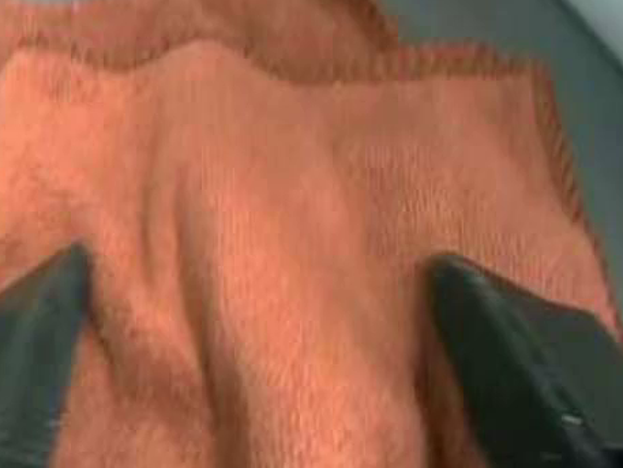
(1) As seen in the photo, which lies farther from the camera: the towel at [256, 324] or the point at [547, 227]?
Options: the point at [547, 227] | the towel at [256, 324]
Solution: the point at [547, 227]
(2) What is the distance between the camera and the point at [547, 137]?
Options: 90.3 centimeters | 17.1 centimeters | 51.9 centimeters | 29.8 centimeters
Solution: 17.1 centimeters
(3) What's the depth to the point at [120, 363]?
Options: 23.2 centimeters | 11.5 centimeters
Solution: 11.5 centimeters
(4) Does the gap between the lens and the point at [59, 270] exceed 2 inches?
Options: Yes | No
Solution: Yes
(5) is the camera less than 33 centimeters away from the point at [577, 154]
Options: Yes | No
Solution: Yes
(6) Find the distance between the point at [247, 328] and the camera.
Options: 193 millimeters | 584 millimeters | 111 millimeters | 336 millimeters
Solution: 111 millimeters
